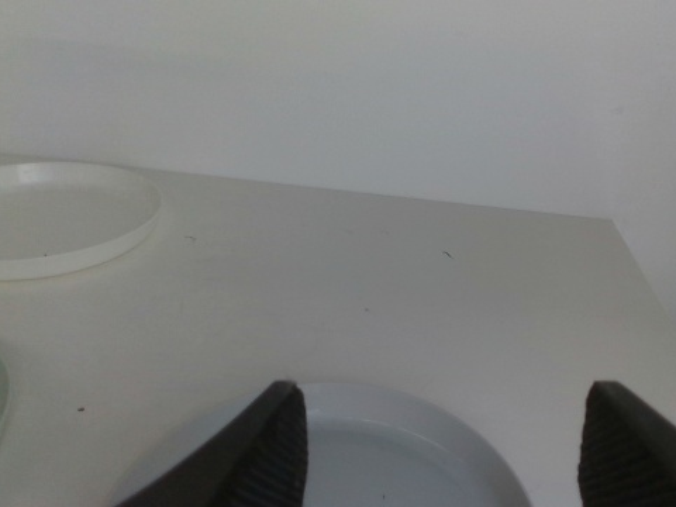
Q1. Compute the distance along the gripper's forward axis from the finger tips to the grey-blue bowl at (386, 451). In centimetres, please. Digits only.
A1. 17.6

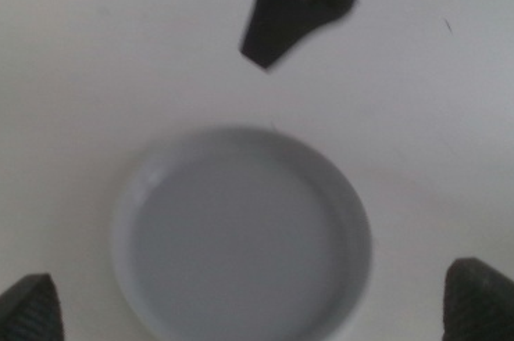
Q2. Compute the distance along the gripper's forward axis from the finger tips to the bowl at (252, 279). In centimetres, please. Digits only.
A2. 29.7

